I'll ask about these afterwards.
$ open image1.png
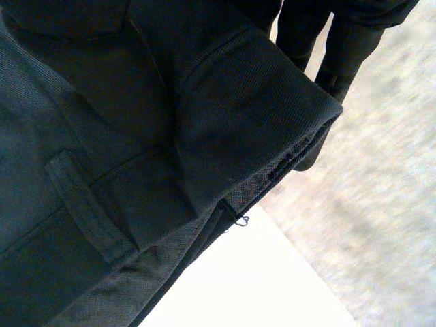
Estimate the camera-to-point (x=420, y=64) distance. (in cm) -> About 49.2 cm.
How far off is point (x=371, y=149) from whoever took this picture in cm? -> About 55.0 cm.
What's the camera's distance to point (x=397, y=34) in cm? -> About 50.4 cm.
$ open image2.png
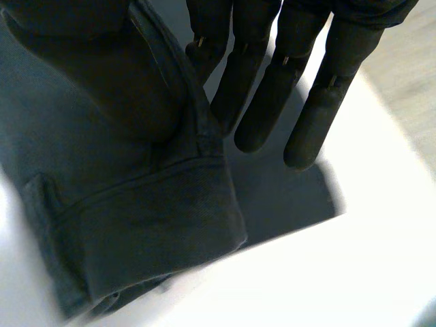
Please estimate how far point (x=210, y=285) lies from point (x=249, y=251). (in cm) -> About 6.2 cm.
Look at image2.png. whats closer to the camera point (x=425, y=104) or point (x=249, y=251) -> Point (x=249, y=251).
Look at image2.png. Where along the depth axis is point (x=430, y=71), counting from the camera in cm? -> About 50.0 cm.
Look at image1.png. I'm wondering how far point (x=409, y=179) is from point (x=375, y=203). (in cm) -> About 7.8 cm.
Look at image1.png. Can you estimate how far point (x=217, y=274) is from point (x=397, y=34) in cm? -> About 56.1 cm.
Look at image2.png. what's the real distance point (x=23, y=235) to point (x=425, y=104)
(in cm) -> About 67.4 cm.
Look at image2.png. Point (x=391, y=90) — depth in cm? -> About 55.5 cm.
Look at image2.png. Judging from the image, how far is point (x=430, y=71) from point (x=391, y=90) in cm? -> About 7.0 cm.
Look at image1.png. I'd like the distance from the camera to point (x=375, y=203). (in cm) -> About 55.8 cm.
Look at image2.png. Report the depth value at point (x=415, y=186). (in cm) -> About 49.2 cm.
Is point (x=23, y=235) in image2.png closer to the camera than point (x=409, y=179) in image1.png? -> Yes.
